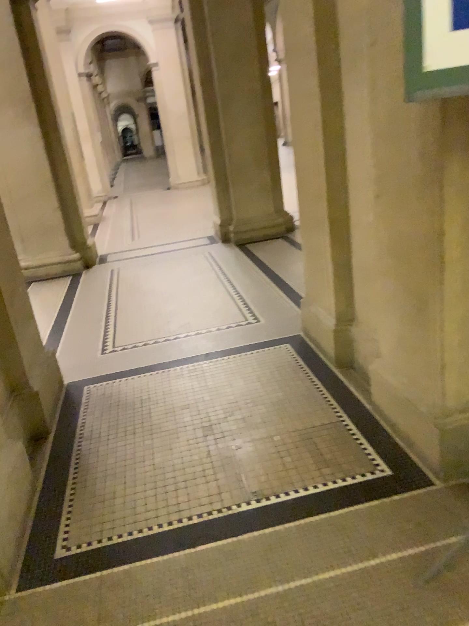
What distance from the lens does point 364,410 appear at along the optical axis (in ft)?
8.41

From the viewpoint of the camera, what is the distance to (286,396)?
2838mm

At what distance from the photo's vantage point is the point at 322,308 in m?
3.21

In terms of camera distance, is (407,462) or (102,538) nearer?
(102,538)

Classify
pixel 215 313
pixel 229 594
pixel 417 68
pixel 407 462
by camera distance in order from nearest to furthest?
pixel 417 68, pixel 229 594, pixel 407 462, pixel 215 313

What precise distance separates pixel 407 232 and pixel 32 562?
1.87 metres

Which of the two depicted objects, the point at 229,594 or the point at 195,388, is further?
the point at 195,388

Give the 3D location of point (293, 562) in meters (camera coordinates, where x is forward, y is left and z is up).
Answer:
(1.76, -0.20, -0.87)

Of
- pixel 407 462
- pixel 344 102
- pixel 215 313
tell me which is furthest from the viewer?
pixel 215 313

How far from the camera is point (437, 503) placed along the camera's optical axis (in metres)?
1.92

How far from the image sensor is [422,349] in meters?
2.01

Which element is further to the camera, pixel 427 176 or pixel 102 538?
pixel 102 538

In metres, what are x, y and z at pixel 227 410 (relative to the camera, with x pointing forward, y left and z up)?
(2.77, 0.03, -0.56)

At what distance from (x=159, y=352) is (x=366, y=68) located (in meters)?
2.26

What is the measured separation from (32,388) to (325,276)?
1781 millimetres

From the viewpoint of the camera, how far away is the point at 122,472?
2371 millimetres

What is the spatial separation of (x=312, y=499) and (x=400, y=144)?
4.56 feet

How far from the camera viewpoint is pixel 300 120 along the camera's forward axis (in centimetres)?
283

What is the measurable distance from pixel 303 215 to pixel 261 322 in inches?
43.7

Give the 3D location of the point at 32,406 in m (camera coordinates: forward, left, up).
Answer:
(2.74, 1.07, -0.53)

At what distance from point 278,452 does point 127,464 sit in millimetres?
709

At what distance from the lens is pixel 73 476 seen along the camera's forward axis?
2.39 m

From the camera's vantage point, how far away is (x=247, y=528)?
6.36 feet
